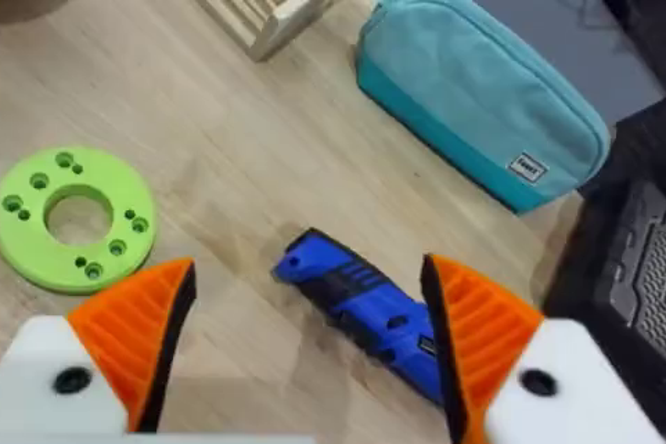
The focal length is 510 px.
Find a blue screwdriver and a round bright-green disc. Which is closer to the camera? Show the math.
Blue screwdriver: at (362, 303), depth ≈ 34.1 cm
Round bright-green disc: at (71, 217), depth ≈ 30.8 cm
Compare the depths: 30.8 < 34.1
Answer: round bright-green disc
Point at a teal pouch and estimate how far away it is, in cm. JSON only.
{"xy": [483, 97], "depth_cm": 40.3}
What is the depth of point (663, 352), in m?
0.421
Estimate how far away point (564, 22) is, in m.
1.106
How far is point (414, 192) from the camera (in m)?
0.430
